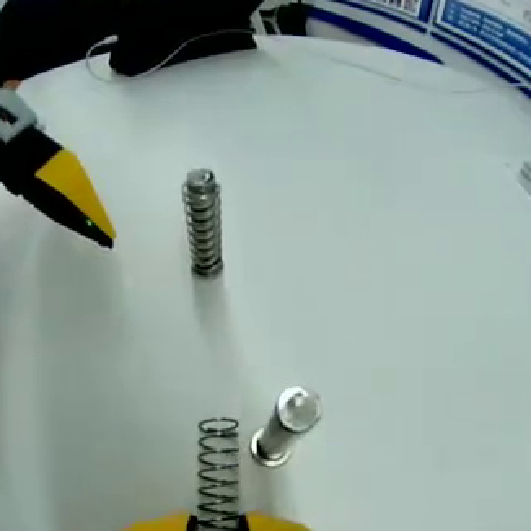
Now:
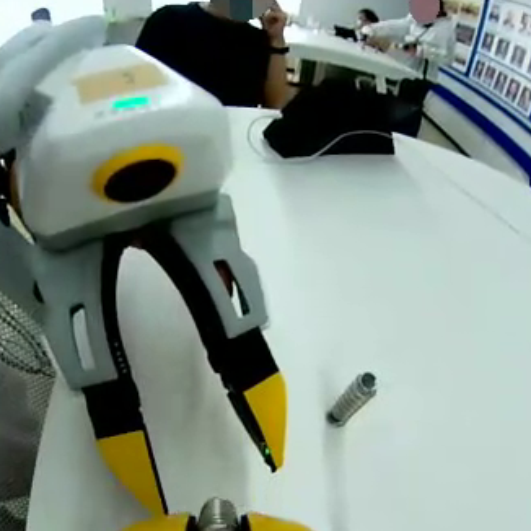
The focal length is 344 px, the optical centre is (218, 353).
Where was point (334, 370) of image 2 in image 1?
hidden
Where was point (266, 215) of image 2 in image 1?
[109, 121]
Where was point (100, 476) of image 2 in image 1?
out of view
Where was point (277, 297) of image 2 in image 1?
[120, 178]
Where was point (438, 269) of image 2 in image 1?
[320, 116]
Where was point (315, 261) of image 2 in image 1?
[164, 138]
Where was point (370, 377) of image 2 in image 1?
[209, 174]
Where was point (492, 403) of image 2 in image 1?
[433, 223]
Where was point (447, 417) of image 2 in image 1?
[374, 243]
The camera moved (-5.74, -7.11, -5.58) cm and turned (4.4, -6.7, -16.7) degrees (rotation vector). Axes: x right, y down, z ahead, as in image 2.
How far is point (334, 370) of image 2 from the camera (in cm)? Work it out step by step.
Match in image 1: hidden, so can't triangulate
Depth: about 25.0 cm
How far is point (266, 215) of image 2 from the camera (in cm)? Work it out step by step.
Match in image 1: (109, 121)
Lens distortion: too large to triangulate
Depth: about 34.1 cm
